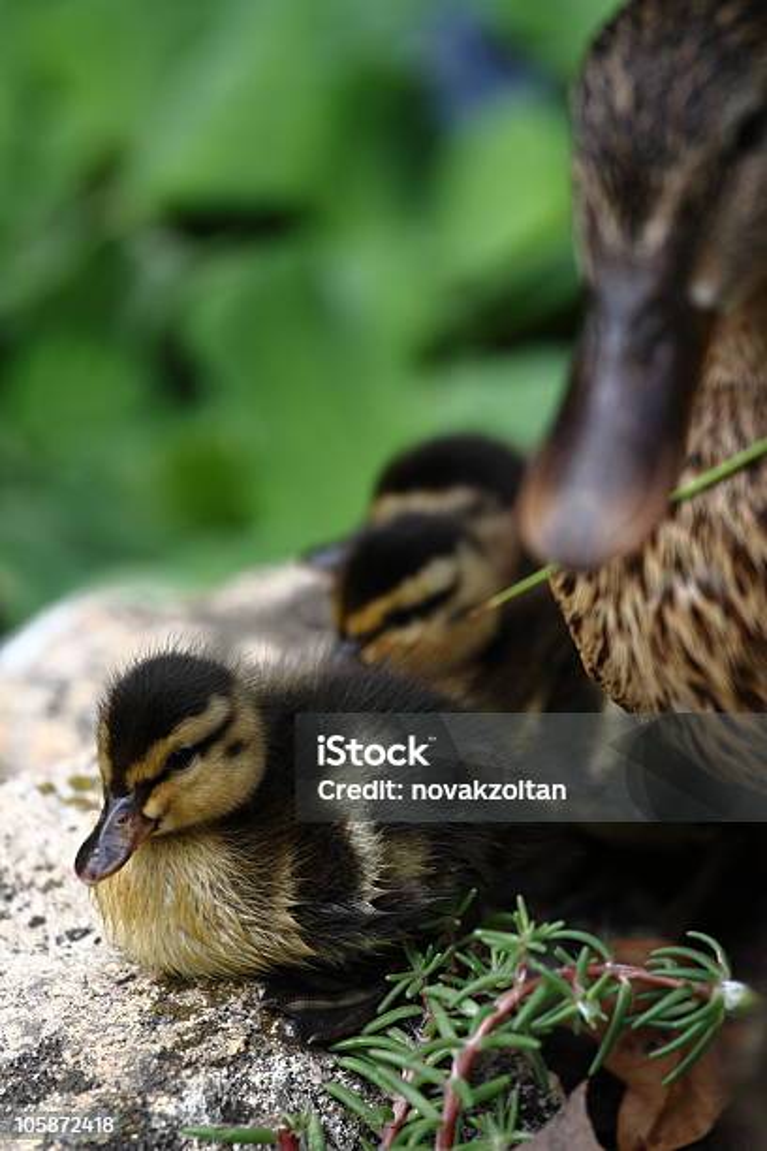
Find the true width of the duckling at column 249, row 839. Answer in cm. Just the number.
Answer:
6.3
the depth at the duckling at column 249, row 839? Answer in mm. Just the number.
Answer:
467
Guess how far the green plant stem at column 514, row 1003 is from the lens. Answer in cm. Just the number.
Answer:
41.3
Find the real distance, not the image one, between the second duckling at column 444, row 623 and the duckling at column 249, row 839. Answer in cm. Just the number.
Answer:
13.4
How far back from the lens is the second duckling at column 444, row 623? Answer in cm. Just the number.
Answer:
59.2
